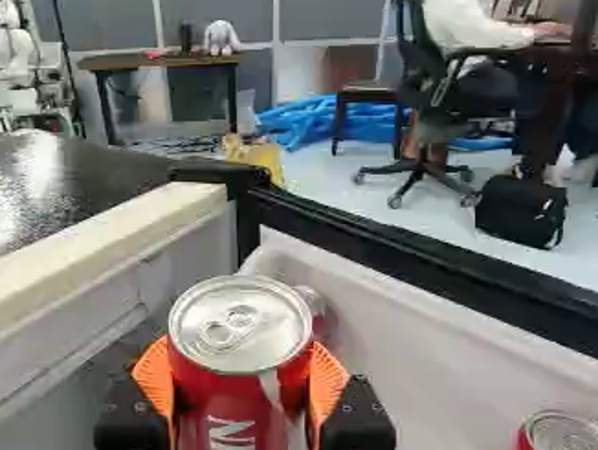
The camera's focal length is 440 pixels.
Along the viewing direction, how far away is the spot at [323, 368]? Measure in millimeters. 167 millimeters or so.
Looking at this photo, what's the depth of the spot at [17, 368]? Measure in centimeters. Estimated at 31.7 centimeters.
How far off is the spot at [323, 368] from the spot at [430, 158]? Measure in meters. 2.820 meters or so.
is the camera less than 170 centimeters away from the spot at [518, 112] no
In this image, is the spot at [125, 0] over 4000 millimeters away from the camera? no
